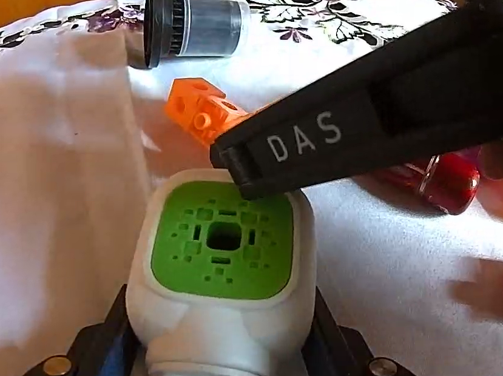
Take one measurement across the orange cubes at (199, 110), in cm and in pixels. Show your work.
Real size ≈ 2.6 cm
Edges: (182, 129), (220, 89)
Size in pixels = √((220 - 182)² + (129 - 89)²) = 55 px
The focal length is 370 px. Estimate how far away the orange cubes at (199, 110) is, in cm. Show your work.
Distance = focal length · real size / size in pixels = 370 · 2.6 / 55 = 17.5 cm
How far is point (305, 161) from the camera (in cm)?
7.3
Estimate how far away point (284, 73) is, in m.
0.23
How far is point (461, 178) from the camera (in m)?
0.14
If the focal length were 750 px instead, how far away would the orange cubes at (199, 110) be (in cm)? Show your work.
Distance = focal length · real size / size in pixels = 750 · 2.6 / 55 = 35.5 cm
